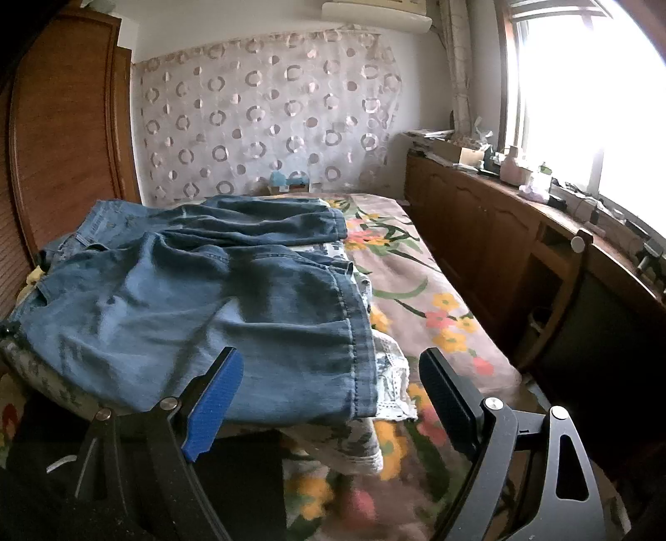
Between pixel (463, 216) and pixel (230, 136), which is further from where the shot was taken?

pixel (230, 136)

Is it the case that pixel (447, 200) lies farther from the camera than pixel (388, 180)? (Y/N)

N

Any idea how far pixel (230, 136) is from pixel (274, 86), in m? Number only.

0.54

From the camera's point of view, which is nearer: pixel (369, 220) or pixel (275, 172)?

pixel (369, 220)

Pixel (274, 86) is how far from the camera, in m? Number only.

1.57

how far is pixel (388, 180) from pixel (275, 172) in real life
Give it in m. Number only.

0.95

